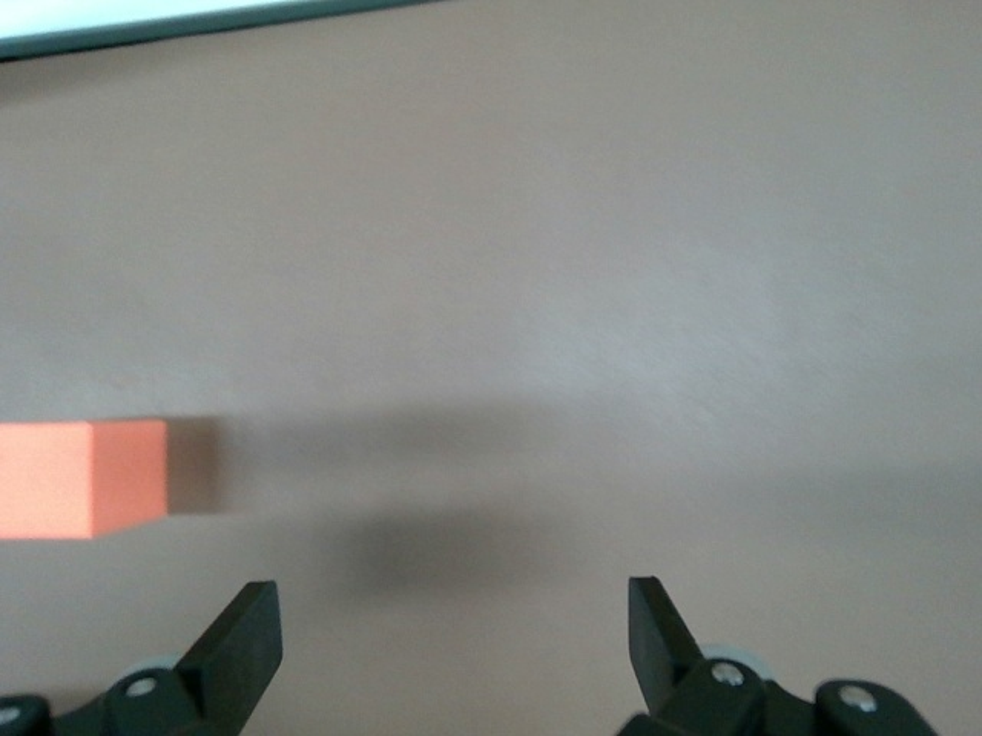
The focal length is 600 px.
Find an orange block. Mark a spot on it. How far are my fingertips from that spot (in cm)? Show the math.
Where the fingertips would meet: pixel (455, 586), depth: about 16.4 cm
Orange block: pixel (77, 479), depth: about 30.5 cm
Forward = object depth - fingertip depth = 30.5 - 16.4 = 14.1 cm
Right of the fingertips: about -20.6 cm
Down from the fingertips: about -0.3 cm
Straight-line distance = sqrt(forward^2 + right^2 + down^2) = sqrt(14.1^2 + (-20.6)^2 + (-0.3)^2) = 25.0 cm
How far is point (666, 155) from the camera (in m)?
0.346
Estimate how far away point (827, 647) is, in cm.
32.7
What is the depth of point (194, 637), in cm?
36.0
